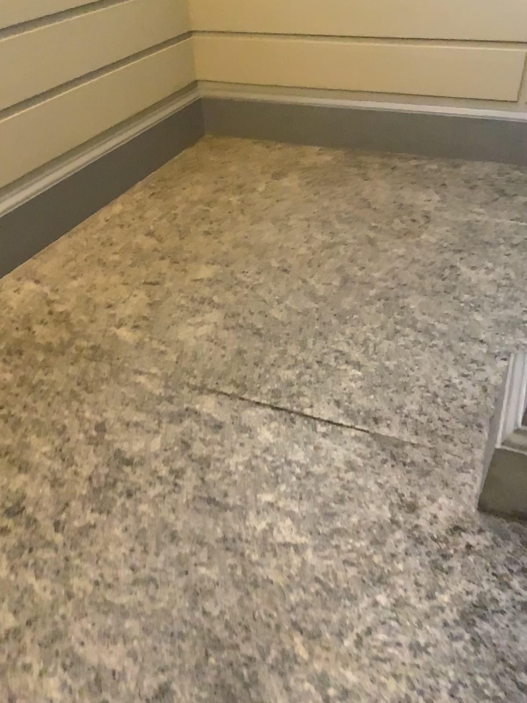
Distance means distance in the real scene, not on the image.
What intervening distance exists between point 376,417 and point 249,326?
68 centimetres

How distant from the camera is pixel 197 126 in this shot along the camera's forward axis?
4055 mm

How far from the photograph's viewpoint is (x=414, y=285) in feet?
8.25

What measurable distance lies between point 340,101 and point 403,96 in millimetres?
392

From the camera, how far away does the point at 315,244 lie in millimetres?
2850

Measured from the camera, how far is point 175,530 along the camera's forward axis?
1607mm

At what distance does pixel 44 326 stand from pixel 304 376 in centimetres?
113

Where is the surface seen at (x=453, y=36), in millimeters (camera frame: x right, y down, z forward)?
(1062, -1716, 3246)

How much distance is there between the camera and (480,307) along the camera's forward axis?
2.37 meters

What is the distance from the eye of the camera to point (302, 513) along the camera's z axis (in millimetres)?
1626

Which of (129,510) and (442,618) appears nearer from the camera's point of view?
(442,618)

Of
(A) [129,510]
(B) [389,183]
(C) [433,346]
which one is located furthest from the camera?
(B) [389,183]

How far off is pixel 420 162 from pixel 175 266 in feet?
5.89

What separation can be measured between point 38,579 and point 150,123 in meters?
2.87

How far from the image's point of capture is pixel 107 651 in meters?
1.36

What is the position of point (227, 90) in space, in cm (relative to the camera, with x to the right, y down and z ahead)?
(-23, -171, 393)

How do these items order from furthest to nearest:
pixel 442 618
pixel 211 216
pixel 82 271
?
1. pixel 211 216
2. pixel 82 271
3. pixel 442 618

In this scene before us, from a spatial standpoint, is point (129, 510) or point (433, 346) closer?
point (129, 510)

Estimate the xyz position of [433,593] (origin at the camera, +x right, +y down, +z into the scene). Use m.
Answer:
(0.42, 0.61, 1.42)

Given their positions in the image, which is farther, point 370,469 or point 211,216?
point 211,216

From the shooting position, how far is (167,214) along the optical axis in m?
3.20

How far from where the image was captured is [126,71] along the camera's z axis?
131 inches

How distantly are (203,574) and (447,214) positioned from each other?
2282 millimetres
